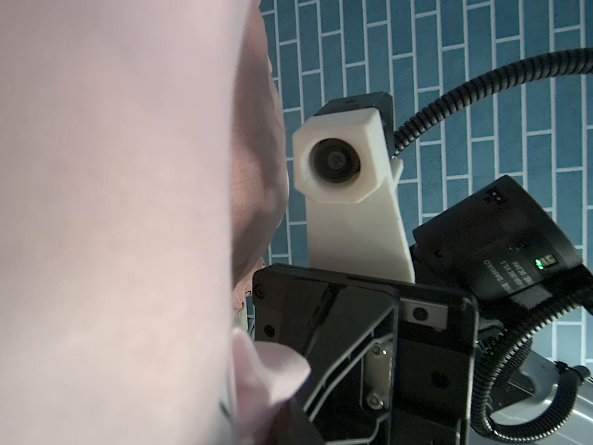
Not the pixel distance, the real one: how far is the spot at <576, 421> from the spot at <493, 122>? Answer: Estimated: 496 millimeters.
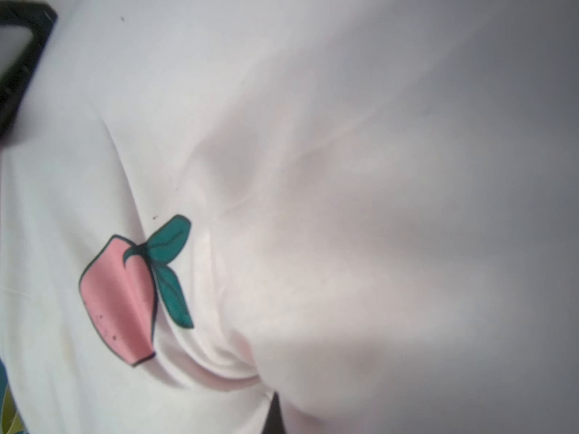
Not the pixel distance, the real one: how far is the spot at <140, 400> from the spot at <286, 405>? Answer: Estimated: 106 millimeters.
